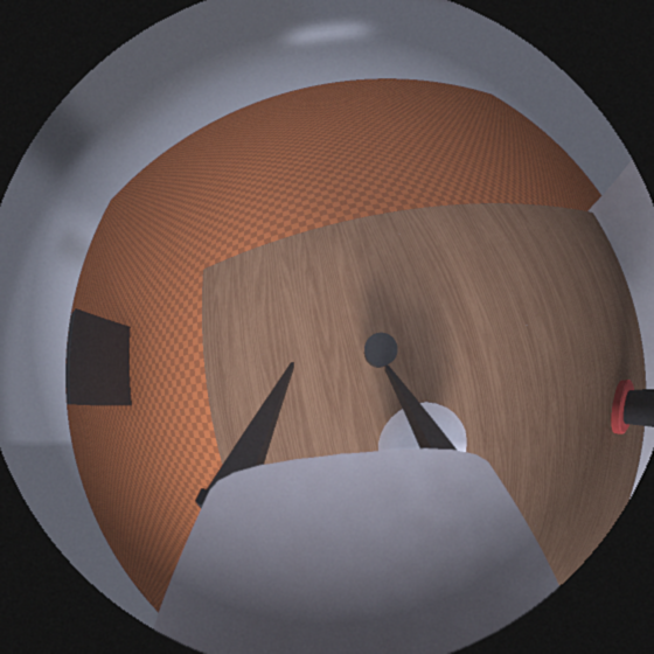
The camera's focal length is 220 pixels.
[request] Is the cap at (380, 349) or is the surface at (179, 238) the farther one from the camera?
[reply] surface at (179, 238)
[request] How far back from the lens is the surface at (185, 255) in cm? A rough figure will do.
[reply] 133
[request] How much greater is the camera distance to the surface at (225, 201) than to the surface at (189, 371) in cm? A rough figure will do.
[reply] 30
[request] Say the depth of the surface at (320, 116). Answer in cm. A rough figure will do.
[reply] 158
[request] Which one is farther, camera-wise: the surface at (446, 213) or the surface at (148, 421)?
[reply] surface at (148, 421)
